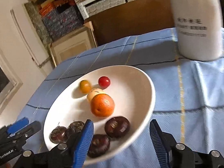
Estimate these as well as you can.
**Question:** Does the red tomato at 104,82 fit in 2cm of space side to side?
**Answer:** No

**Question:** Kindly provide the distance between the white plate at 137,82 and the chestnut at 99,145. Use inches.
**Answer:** 6.1in

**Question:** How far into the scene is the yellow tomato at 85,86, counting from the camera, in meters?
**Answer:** 0.316m

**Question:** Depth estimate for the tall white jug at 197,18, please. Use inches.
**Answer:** 8.3in

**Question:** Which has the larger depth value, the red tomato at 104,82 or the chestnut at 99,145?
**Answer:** The red tomato

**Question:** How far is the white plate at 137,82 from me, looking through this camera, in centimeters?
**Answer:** 26.9cm

